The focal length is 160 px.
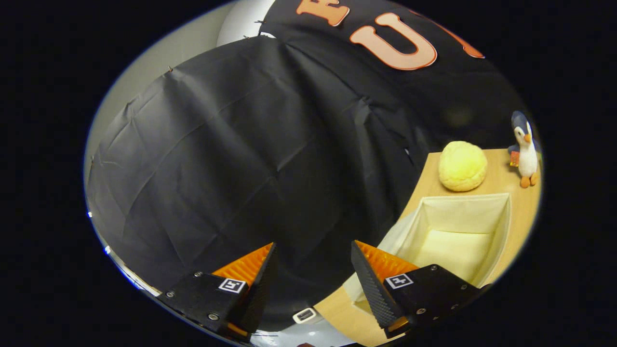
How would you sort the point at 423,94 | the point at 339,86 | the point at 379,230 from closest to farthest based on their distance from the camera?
the point at 423,94 → the point at 339,86 → the point at 379,230

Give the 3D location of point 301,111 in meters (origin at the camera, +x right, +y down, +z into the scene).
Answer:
(-0.053, -0.361, 0.665)

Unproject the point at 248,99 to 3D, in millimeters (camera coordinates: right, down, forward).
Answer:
(-289, -411, 576)

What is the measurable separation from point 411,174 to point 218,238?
1.09 metres

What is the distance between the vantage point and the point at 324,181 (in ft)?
2.32

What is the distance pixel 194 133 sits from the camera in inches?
19.14

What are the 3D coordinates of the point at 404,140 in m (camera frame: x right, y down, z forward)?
(0.505, -0.249, 0.755)

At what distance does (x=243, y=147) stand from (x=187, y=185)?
29.1 centimetres

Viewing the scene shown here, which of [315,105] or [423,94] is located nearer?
[423,94]

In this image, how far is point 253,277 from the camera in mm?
80

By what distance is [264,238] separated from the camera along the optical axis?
59.7cm

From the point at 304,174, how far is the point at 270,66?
2.282ft

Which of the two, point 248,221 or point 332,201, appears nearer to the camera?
point 248,221

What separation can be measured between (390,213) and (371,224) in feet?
0.52

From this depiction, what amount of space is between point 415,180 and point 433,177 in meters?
0.46

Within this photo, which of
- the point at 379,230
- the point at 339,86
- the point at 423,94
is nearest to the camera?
the point at 423,94

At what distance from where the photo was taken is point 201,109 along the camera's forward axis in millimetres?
490

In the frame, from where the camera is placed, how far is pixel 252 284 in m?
0.07

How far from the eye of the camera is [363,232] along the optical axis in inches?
31.08

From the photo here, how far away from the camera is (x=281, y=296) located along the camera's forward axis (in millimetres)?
574

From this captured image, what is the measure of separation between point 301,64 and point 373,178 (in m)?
0.85

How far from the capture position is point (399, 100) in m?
0.62
